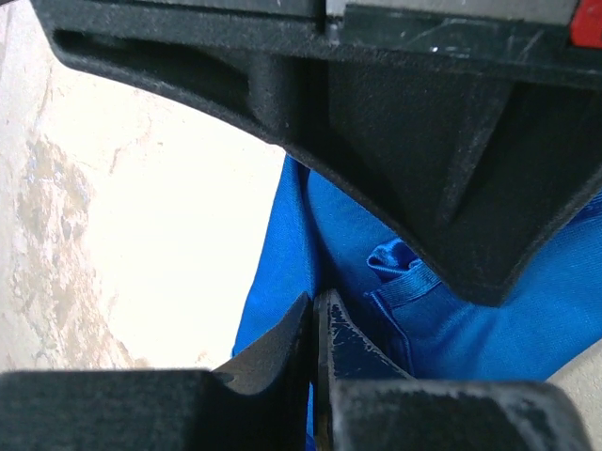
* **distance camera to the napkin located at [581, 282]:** 0.10 metres.
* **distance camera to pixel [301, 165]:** 0.15 metres.
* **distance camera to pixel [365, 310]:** 0.14 metres.
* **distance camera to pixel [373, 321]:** 0.14 metres.
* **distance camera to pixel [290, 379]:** 0.07 metres.
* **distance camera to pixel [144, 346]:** 0.24 metres.
